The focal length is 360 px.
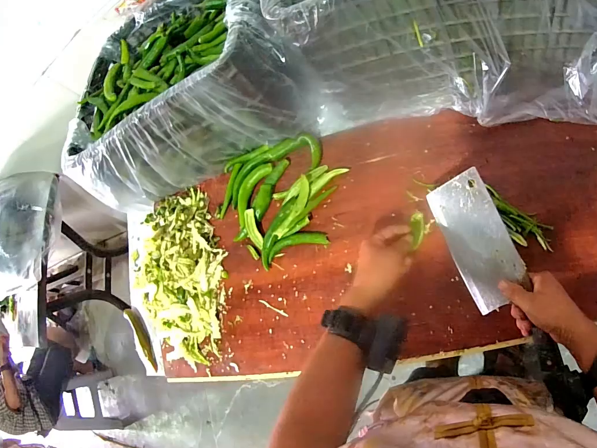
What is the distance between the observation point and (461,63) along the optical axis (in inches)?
17.81

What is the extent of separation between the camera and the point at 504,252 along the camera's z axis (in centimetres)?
38.0

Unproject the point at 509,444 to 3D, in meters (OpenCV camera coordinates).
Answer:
(0.145, 0.163, 0.190)

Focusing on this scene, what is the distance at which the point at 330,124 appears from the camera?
63.2cm

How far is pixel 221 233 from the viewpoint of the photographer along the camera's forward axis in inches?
27.10

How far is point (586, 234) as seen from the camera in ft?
1.29

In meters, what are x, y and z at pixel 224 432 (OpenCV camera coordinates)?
(-0.393, 0.904, 1.397)

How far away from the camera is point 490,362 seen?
0.98m

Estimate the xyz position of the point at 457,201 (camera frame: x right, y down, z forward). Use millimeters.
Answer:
(200, -32, 422)

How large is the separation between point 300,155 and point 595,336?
54.9 centimetres

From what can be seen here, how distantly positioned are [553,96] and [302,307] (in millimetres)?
535

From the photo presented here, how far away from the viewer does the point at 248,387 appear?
137.7 centimetres

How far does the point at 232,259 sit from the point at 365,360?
349 millimetres

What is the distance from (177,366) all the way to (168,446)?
3.943ft

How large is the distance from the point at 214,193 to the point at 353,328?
0.43 metres

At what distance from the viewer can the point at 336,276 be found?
563 mm

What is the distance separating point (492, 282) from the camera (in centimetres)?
39.6

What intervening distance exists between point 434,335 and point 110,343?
1946mm
